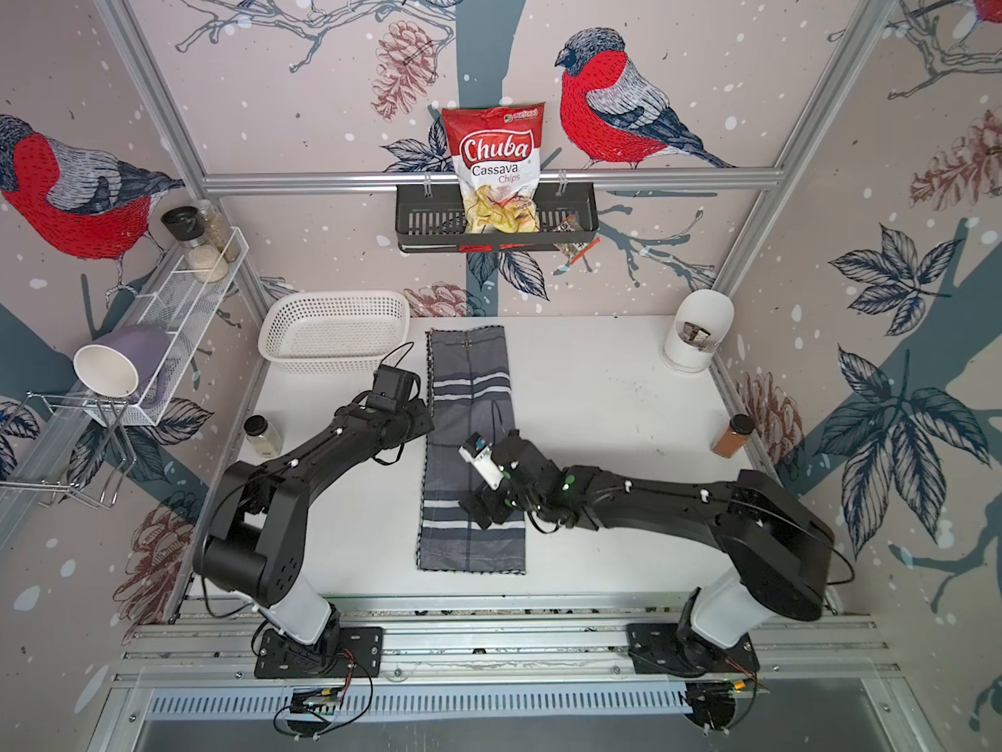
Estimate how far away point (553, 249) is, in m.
0.921
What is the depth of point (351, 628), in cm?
76.7
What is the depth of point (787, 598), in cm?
44.5
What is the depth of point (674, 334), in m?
1.077
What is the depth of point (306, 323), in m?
1.238
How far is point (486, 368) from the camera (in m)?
1.127
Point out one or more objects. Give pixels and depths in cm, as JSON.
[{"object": "glass jar on shelf", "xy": [216, 227], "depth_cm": 86.2}, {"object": "white cylindrical container", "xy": [704, 318], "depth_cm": 107.9}, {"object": "black lid spice jar", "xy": [186, 223], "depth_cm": 79.1}, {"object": "chrome wire cup holder", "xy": [77, 449], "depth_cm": 67.6}, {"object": "purple white cup", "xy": [122, 363], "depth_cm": 61.9}, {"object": "orange spice jar", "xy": [737, 435], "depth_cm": 91.7}]
